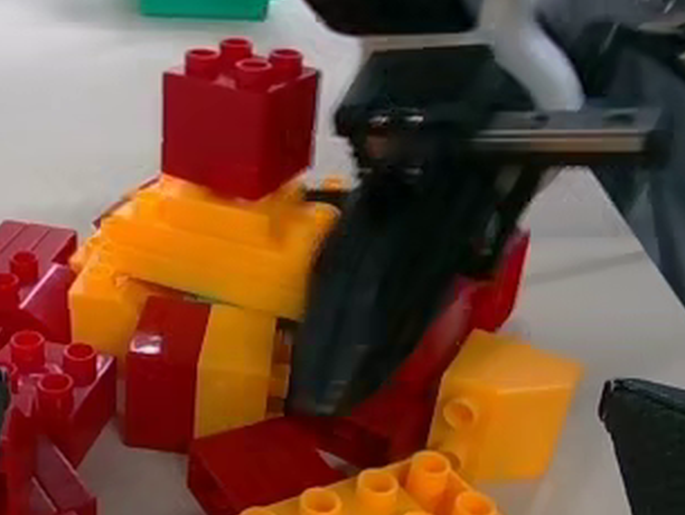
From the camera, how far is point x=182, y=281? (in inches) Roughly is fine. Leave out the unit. 9
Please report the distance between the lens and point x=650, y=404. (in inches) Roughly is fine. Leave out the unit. 4
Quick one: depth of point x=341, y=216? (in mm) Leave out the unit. 228
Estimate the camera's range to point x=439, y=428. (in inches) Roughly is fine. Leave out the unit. 9
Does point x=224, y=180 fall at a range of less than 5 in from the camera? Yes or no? No.
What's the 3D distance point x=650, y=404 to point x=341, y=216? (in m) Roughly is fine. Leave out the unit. 0.14
